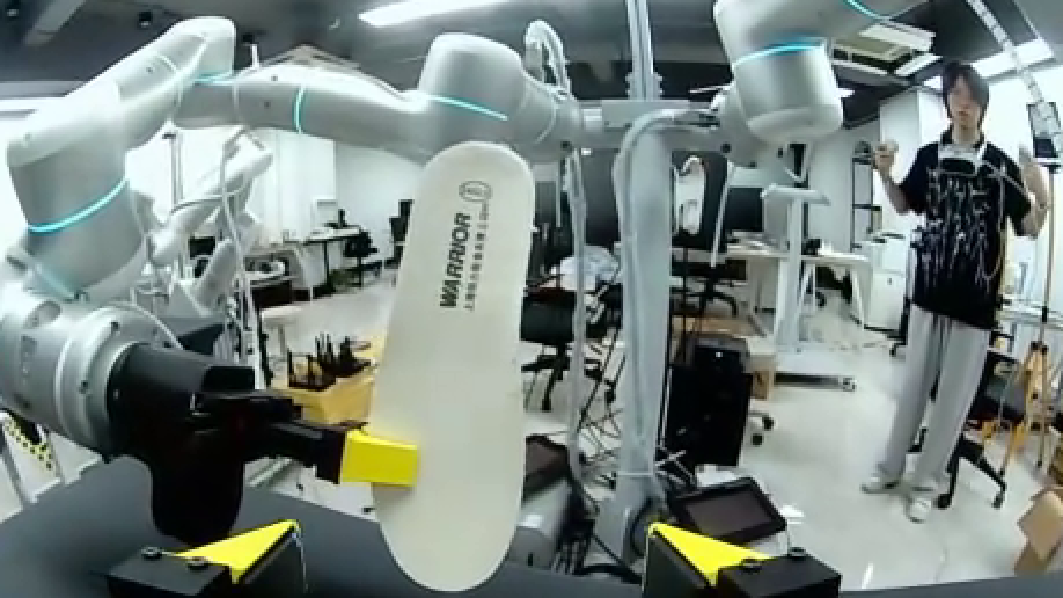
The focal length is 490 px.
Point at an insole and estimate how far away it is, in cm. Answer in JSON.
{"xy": [455, 397], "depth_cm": 25.4}
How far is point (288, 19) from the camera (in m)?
3.97
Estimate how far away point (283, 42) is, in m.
4.43
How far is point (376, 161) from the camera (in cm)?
686.7
